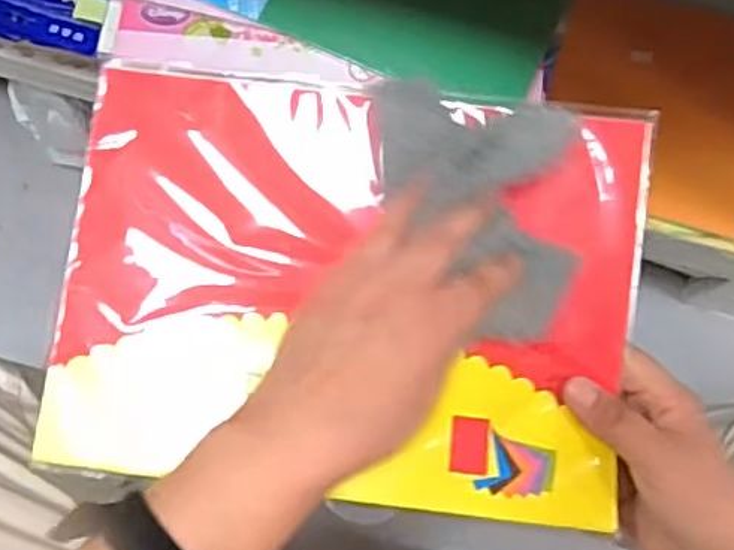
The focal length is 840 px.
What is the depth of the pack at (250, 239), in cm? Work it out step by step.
Edge pixels: (65, 263), (634, 316)
Actual size ≈ 30.3 cm
Size in the image = √((634 - 65)² + (316 - 263)²) = 571 px
Depth = focal length × actual size / size in the image = 840 × 30.3 / 571 = 44.6 cm
